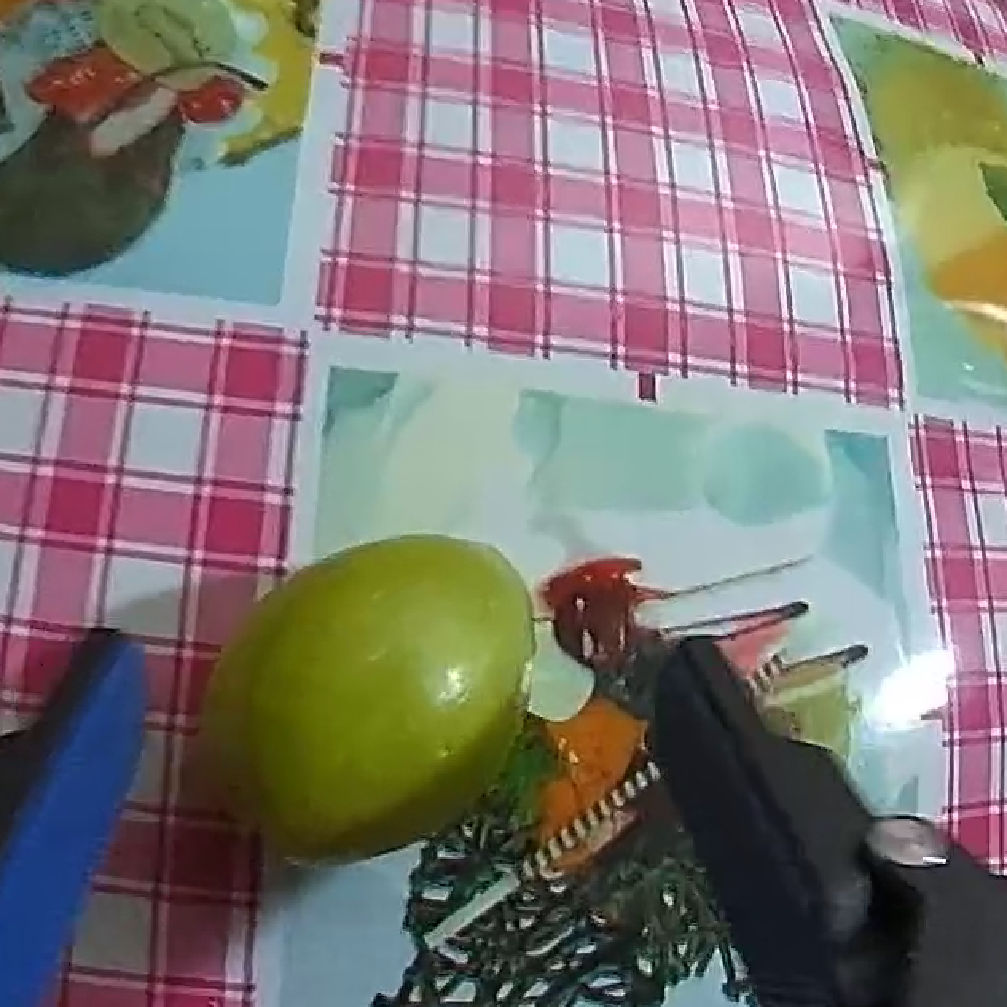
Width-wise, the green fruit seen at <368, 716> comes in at 4.1 cm.
